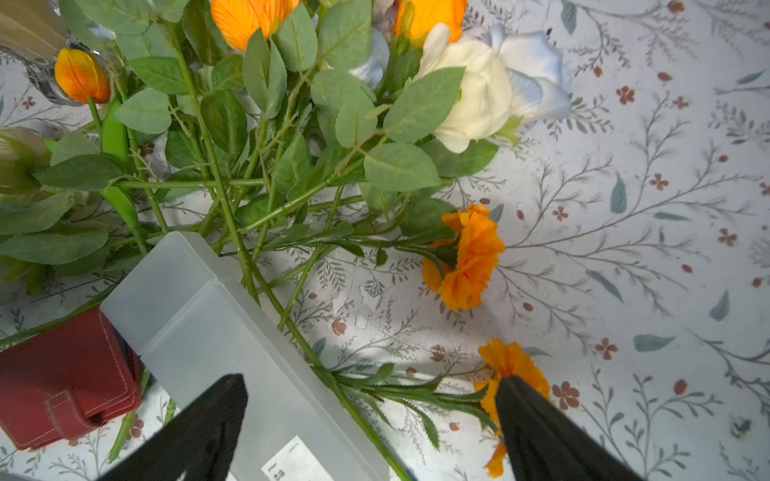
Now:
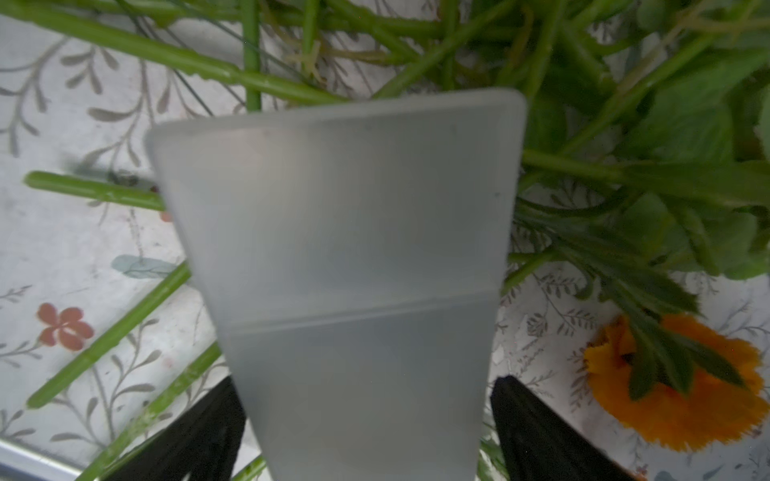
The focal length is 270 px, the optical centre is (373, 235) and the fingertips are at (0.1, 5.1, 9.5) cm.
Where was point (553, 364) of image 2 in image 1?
[410, 304]
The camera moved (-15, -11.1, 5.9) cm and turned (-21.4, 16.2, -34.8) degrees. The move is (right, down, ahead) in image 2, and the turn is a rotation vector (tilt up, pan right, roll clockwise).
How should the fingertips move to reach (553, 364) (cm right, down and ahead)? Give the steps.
Match in image 1: (410, 304)
Lens distortion: small
Corrected for the turn = (410, 304) rotated by (21.4, -16.2, 34.8) degrees = (321, 193)
Disparity in x = 321 − 553 = -232 px
Pixels from centre = 321 − 373 = -52 px
Depth = (focal length × move right − pixels from centre × move ahead) ÷ disparity = (270 × (-15) − (-52) × 5.9) ÷ (-232) = (-4050 − (-306.8)) ÷ (-232) = -3743.2 ÷ (-232) = 16.1 cm
Right of the camera ≈ 10.8 cm
Down from the camera ≈ 7.2 cm
Offset = (right, down, depth) − fingertips = (10.8, 7.2, 16.1) − (0.1, 5.1, 9.5) = (10.7, 2.1, 6.6) cm
If I closed now, would that point be between the fingertips? no
